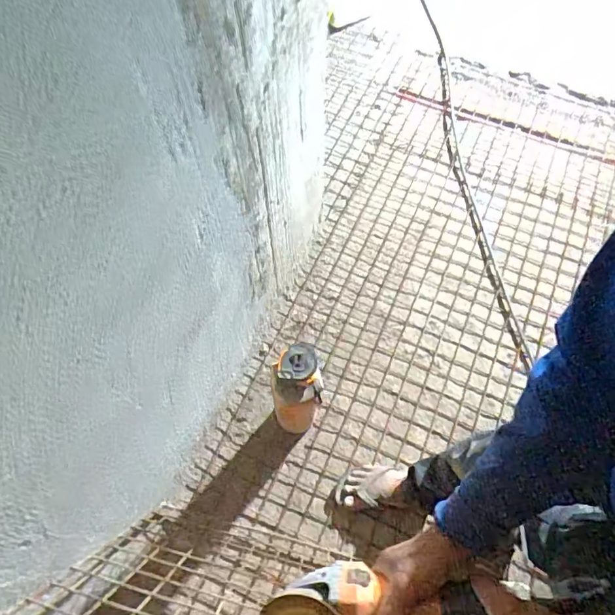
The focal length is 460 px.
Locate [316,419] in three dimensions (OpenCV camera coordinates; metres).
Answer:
(0.026, 0.311, 1.261)

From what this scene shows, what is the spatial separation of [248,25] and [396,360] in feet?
3.13

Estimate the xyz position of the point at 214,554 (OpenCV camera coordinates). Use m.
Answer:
(-0.221, 0.589, 1.087)

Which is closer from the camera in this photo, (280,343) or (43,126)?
(43,126)

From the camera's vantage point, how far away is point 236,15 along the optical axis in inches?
24.63

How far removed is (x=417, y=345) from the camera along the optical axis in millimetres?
1371

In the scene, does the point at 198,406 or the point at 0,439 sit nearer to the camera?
the point at 0,439

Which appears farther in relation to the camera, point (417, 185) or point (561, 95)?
point (561, 95)

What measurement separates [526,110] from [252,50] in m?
1.44

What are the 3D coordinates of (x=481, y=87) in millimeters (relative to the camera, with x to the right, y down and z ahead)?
(685, -866, 1798)

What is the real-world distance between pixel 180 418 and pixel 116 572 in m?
0.34

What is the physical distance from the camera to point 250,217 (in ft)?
3.20

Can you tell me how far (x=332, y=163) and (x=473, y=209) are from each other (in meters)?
0.52

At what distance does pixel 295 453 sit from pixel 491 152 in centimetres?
125.7

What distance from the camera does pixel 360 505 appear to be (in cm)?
114.4

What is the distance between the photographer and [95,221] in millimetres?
526

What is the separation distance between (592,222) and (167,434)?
147.8cm

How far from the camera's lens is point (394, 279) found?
1.46m

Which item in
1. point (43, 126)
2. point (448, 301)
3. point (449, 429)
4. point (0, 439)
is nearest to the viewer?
point (43, 126)

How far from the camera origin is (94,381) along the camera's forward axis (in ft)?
2.22

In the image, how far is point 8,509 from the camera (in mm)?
599

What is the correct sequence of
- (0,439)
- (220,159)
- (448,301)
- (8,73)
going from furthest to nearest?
(448,301) > (220,159) > (0,439) > (8,73)

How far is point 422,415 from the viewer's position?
4.229 feet
